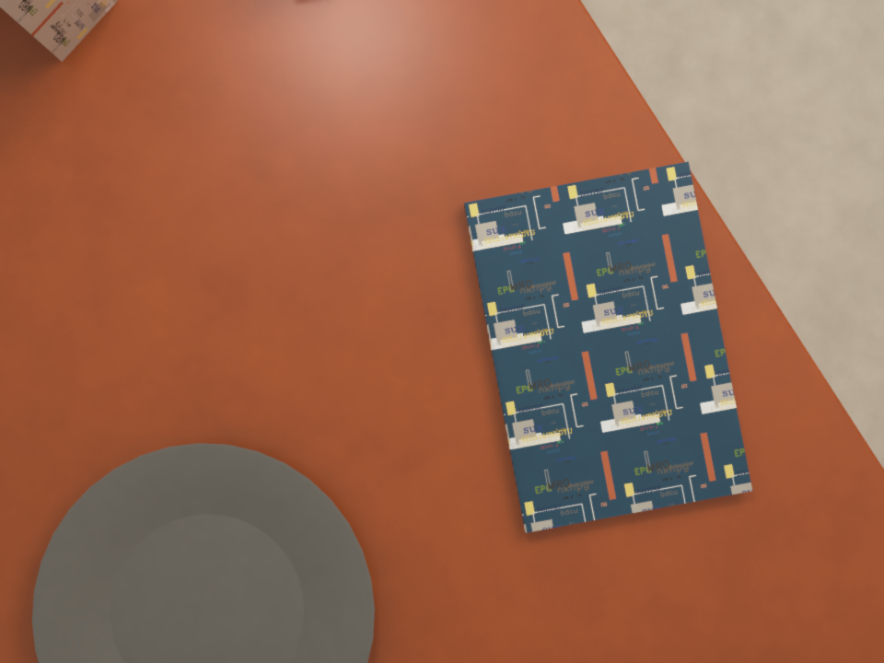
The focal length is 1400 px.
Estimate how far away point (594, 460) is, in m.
0.998
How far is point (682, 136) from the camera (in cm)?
178.0
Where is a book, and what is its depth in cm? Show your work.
Location: (607, 347)
Opposite edges: (577, 182), (638, 511)
Size in the image = √((638 − 577)² + (511 − 182)²) = 335 px
Actual size ≈ 23.9 cm
Depth = focal length × actual size / size in the image = 1400 × 23.9 / 335 = 99.9 cm
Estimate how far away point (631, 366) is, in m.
1.002
